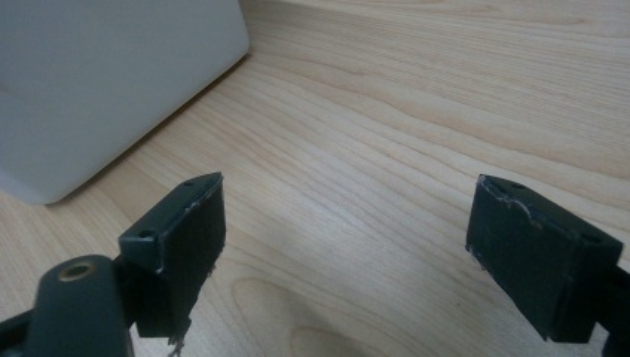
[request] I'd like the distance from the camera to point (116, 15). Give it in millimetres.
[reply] About 143 millimetres.
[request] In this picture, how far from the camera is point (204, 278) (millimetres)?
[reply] About 84 millimetres.
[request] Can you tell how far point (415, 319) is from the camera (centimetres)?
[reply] About 10.4 centimetres.
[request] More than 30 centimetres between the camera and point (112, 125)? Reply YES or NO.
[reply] NO.
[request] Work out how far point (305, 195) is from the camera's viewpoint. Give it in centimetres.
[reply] About 14.2 centimetres.
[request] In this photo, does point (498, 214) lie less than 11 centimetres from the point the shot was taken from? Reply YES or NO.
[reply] YES.
